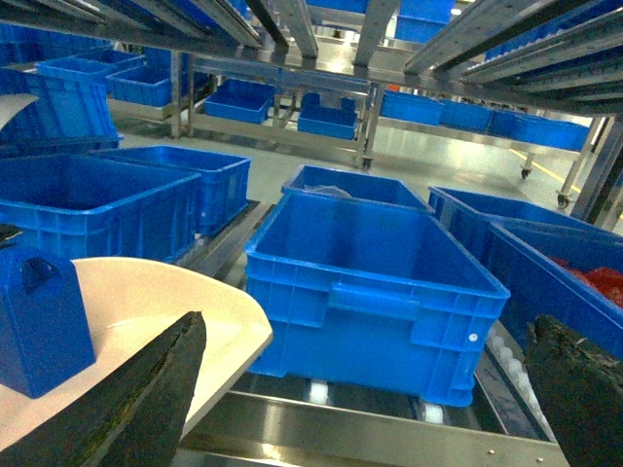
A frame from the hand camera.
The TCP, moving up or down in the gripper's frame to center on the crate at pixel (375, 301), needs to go 20.1 cm down.
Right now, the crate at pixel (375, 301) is 33.3 cm from the gripper tips.
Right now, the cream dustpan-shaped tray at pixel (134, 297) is 29.5 cm from the gripper tips.
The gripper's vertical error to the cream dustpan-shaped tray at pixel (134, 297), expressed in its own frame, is 14.3 cm down.
